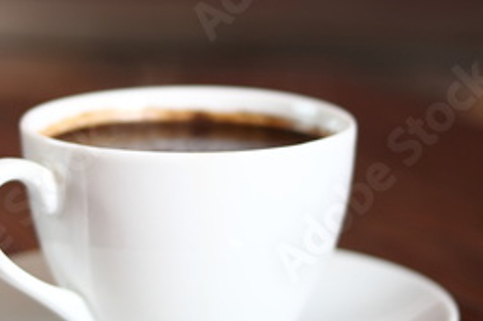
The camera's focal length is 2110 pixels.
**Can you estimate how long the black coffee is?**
77 millimeters.

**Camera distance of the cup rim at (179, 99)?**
621 millimeters.

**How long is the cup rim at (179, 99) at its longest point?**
95 millimeters.

